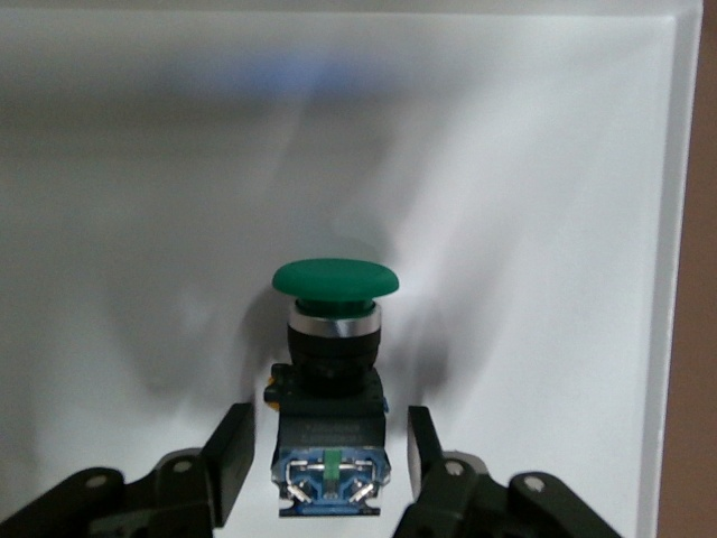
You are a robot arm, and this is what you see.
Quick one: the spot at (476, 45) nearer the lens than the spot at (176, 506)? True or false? false
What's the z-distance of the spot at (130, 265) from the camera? 15.3 cm
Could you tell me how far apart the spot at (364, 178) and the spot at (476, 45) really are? 6.1 cm
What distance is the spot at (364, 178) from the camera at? 15.6 cm
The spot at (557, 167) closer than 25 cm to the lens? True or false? true
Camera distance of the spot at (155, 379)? 16.0 cm
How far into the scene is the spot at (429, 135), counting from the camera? 15.6 cm
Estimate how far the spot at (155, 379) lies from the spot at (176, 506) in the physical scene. 7.3 cm
